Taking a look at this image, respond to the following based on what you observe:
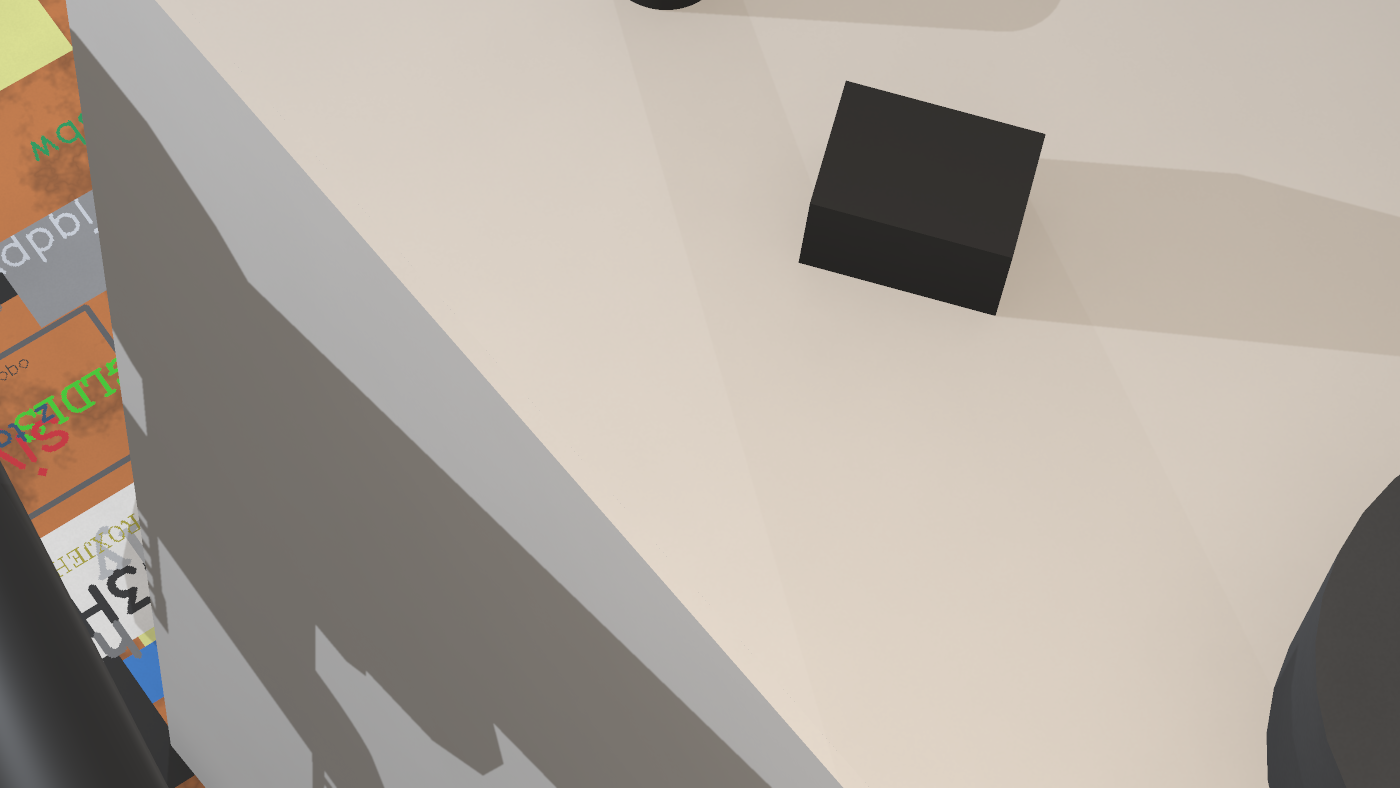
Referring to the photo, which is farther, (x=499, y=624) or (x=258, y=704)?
(x=258, y=704)

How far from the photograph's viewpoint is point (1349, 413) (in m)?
0.848

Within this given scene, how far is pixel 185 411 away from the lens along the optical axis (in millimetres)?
1066

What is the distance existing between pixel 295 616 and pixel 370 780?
0.067 metres

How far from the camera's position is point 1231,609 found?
0.828m

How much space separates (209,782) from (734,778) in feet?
1.672

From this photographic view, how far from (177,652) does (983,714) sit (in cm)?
49.3

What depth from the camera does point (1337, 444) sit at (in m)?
0.845

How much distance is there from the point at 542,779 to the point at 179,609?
0.256m

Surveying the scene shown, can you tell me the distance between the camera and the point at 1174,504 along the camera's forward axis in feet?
2.745

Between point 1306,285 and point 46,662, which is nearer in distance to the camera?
point 46,662

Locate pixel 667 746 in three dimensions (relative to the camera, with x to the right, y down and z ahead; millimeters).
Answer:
(-7, 75, 889)

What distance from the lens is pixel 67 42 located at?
146.6 cm

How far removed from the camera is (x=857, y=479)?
834mm

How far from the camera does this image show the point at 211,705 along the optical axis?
49.81 inches

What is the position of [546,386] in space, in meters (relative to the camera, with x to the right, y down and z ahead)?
(-0.031, -0.002, 0.839)

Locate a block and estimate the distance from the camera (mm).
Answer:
(920, 198), 833 mm

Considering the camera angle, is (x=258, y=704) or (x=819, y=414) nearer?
(x=819, y=414)
